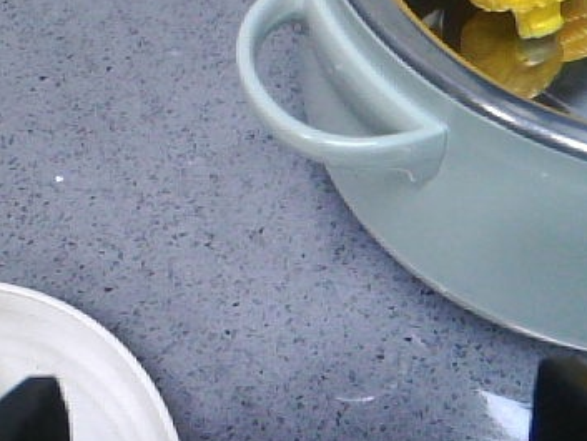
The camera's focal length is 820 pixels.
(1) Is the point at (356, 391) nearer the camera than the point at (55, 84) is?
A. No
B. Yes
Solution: B.
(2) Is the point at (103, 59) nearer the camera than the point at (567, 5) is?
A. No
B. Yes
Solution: A.
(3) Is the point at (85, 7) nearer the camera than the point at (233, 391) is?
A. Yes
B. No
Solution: B.
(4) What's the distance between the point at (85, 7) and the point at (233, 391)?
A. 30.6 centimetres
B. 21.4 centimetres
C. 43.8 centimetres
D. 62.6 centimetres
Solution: B.
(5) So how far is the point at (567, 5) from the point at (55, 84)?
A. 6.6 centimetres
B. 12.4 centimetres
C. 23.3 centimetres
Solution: C.
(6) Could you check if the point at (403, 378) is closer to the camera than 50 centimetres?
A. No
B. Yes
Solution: B.
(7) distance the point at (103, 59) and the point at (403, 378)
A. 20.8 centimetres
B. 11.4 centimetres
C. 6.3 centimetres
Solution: A.
